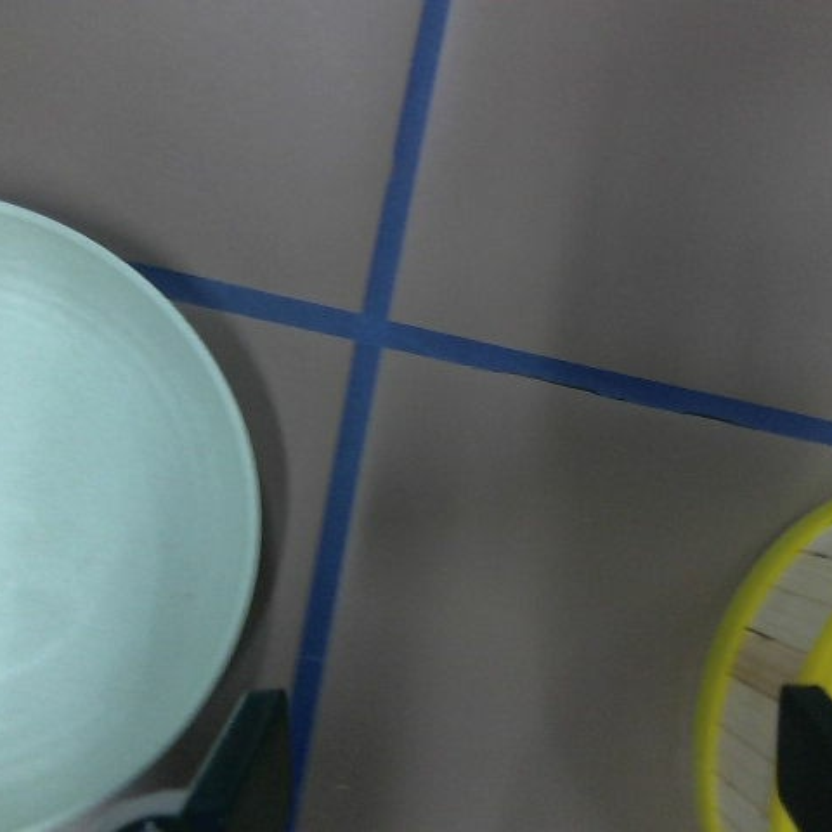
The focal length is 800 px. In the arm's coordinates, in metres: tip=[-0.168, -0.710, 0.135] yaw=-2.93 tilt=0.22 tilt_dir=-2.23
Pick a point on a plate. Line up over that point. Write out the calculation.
Plate: pixel (85, 527)
Spot straight below the gripper: (437, 590)
Error right in the picture ≈ -0.118 m
Error up in the picture ≈ 0.026 m
Picture right, in the arm's axes = (cos(yaw), sin(yaw)) = (cos(-2.93), sin(-2.93)) = (-0.978, -0.210)
Picture up, in the arm's axes = (-sin(yaw), cos(yaw)) = (0.210, -0.978)
Move = error right × picture right + error up × picture up = -0.118 × (-0.978, -0.210) + 0.026 × (0.210, -0.978) = (0.121, -0.001) m
Goal = tip + move = (-0.168, -0.710) + (0.121, -0.001) = (-0.047, -0.711) m
Length of the move = √(0.121² + (-0.001)²) = 0.121 m
Lined up already (within 0.02 m)? 0.121 ≥ 0.02, so no
